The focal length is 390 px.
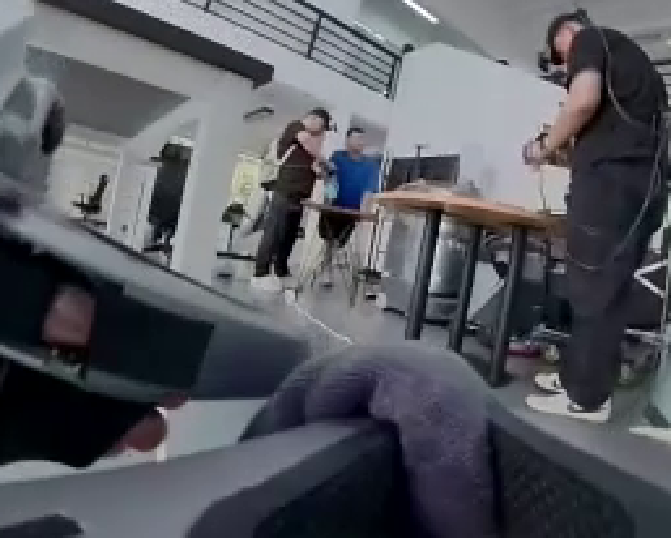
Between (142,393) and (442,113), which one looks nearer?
(142,393)

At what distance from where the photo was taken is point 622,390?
1.54 metres

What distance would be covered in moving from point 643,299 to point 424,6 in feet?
20.20

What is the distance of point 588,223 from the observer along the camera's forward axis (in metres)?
1.18

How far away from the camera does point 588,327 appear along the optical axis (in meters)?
1.17

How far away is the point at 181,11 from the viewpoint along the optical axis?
13.694ft

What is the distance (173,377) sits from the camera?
0.360ft

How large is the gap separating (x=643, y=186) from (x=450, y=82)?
14.515 feet

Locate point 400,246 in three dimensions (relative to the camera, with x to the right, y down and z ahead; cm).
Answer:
(51.5, -17.4, 314.4)

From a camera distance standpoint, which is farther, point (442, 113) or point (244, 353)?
point (442, 113)

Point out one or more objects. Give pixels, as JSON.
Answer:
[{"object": "dark grey-purple cloth", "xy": [390, 406]}]

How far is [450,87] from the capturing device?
15.732 feet

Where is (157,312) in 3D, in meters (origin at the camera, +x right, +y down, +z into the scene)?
(-0.047, 0.012, 0.105)

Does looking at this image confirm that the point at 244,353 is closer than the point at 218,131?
Yes

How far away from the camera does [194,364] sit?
0.11m

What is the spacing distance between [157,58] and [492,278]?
2.19m

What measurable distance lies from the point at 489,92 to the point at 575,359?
161.75 inches

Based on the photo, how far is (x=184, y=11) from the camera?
165.15 inches
